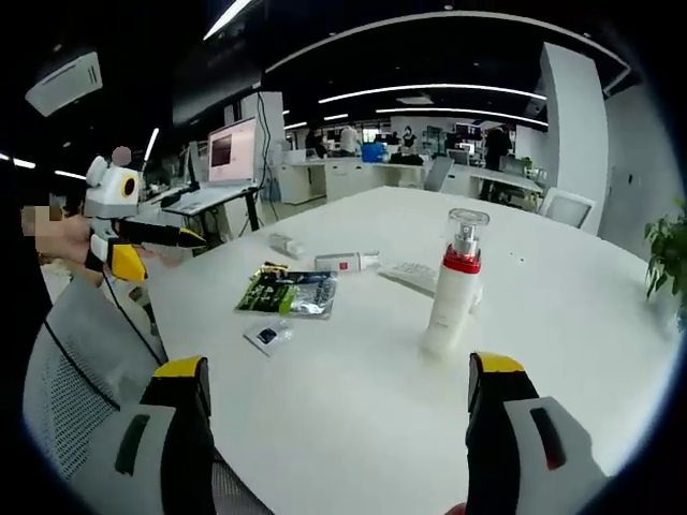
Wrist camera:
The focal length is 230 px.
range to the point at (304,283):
394 mm
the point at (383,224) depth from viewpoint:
650 mm
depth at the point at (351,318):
317 mm
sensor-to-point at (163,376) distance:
67 mm
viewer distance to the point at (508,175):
2334 mm
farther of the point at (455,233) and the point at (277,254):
the point at (277,254)
